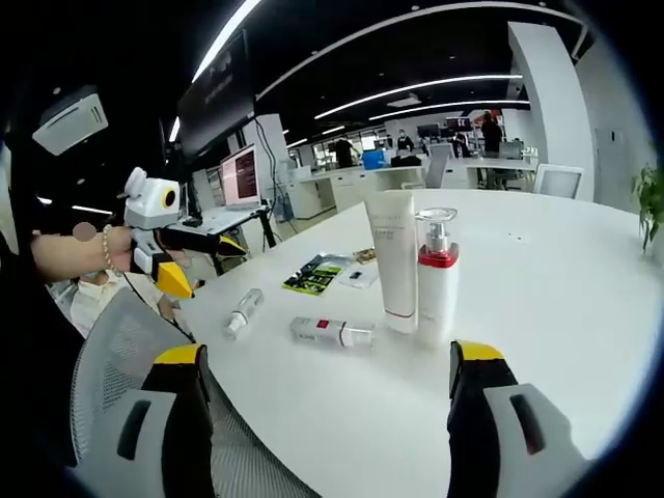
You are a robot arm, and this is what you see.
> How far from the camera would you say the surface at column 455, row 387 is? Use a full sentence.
The depth of the surface at column 455, row 387 is 0.066 m.
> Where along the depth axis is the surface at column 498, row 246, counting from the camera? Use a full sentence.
The estimated depth of the surface at column 498, row 246 from the camera is 0.391 m.
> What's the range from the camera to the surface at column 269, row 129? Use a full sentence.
The surface at column 269, row 129 lies at roughly 4.355 m from the camera.
